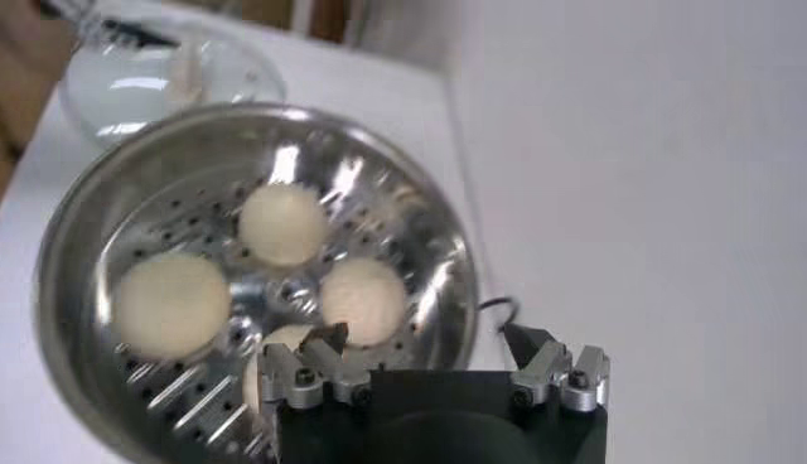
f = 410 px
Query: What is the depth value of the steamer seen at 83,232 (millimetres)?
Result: Looks like 283 millimetres.
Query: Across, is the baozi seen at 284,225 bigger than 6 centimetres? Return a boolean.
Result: true
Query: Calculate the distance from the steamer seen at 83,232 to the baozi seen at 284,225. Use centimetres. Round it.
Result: I'd say 14 centimetres.
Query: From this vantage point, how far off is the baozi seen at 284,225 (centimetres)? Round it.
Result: Approximately 34 centimetres.
